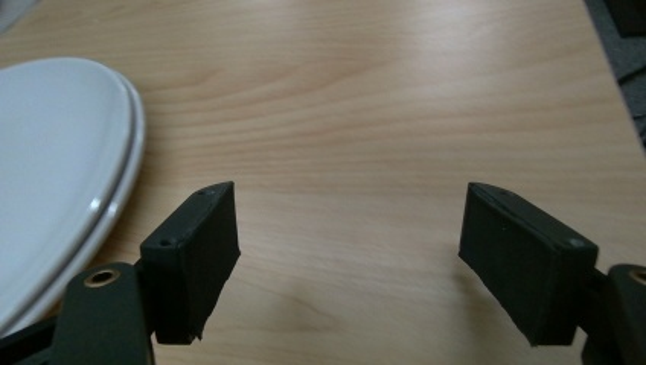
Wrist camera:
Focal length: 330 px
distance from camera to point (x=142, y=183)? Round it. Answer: 7 in
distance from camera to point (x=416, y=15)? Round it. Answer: 8 in
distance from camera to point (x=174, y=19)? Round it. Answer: 10 in
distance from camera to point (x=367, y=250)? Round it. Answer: 5 in
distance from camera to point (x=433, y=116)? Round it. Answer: 6 in
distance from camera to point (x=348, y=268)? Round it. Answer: 5 in
